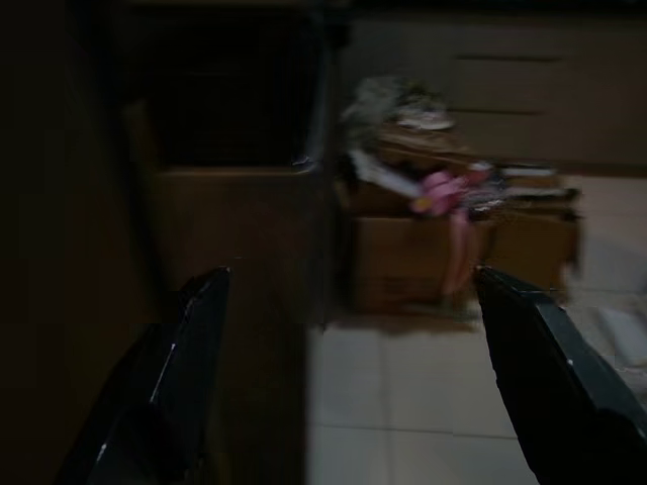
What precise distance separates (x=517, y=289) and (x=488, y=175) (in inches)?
45.06

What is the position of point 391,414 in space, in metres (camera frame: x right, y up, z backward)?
(0.147, -0.389, -0.929)

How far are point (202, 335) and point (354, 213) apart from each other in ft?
3.068

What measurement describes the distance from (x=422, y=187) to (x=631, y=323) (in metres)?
0.719

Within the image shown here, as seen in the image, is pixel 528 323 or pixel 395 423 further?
pixel 395 423

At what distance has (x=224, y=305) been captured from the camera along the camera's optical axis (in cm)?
10.0

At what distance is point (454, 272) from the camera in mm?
1028

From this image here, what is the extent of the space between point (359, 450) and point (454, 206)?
60.9 cm

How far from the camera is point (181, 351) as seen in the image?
0.076 meters

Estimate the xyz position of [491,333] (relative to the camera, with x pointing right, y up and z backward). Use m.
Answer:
(0.039, -0.021, -0.095)

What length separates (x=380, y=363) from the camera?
40.35 inches

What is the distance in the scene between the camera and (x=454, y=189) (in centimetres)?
96.9

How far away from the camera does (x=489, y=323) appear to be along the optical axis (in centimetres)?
9.6

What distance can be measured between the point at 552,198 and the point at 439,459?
2.450 ft

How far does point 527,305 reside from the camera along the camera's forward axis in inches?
3.20

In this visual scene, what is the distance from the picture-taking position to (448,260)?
1030 millimetres

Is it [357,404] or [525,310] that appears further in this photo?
[357,404]

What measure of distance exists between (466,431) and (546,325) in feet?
3.163

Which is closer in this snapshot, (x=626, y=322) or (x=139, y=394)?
(x=139, y=394)

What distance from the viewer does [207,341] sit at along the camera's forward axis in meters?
0.087

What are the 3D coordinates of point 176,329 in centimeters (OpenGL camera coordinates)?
(-2.9, -1.7, -7.9)
